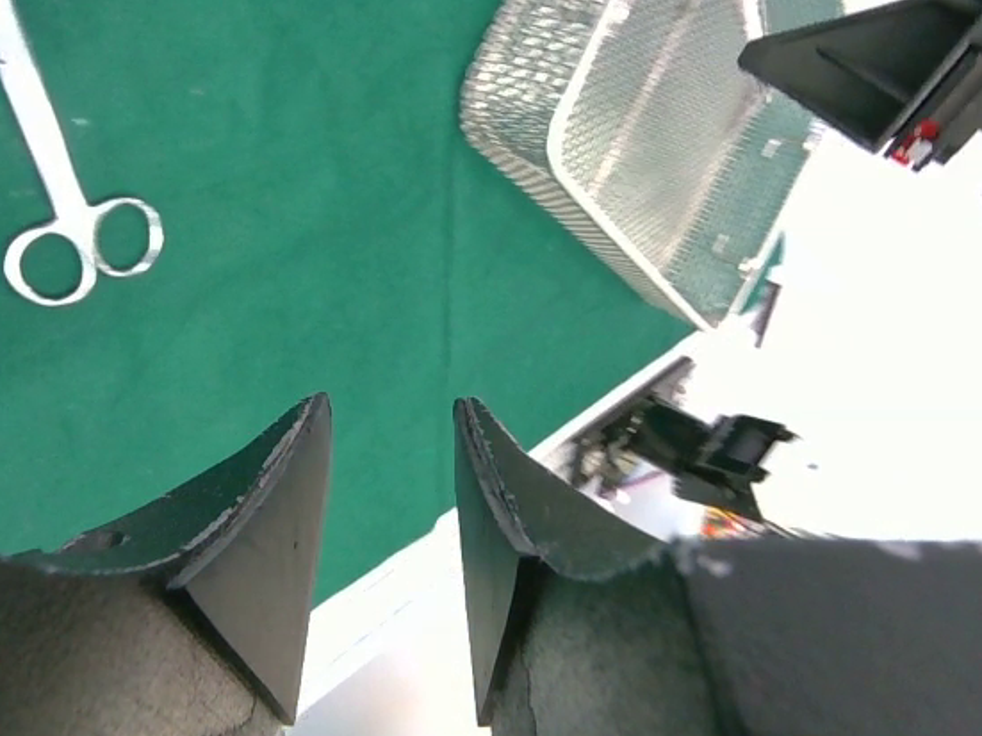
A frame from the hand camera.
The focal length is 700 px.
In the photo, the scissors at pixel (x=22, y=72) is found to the left of the gripper.
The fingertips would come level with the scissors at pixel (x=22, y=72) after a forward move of 12 cm.
